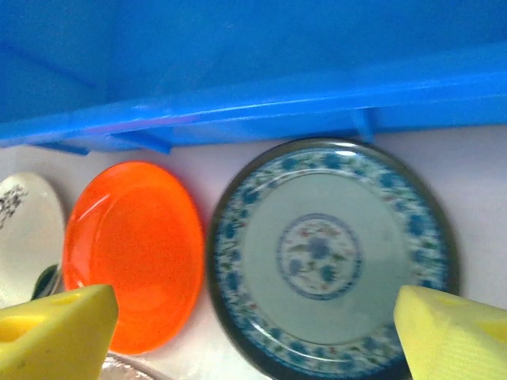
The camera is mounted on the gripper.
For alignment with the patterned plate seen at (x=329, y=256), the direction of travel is right.
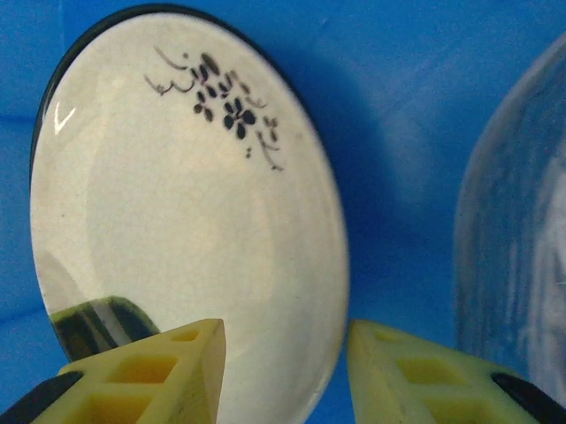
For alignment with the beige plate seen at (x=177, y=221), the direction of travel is left.
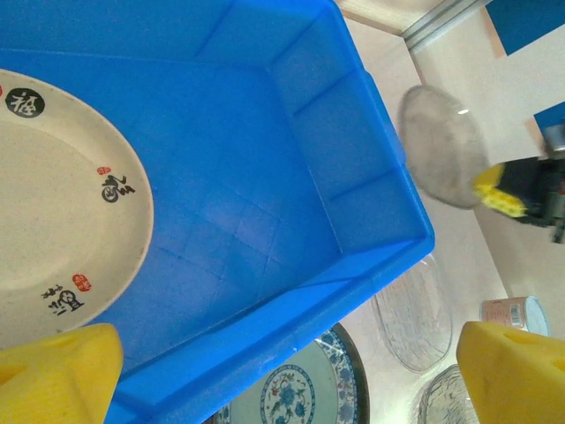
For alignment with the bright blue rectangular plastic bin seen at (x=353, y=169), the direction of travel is right.
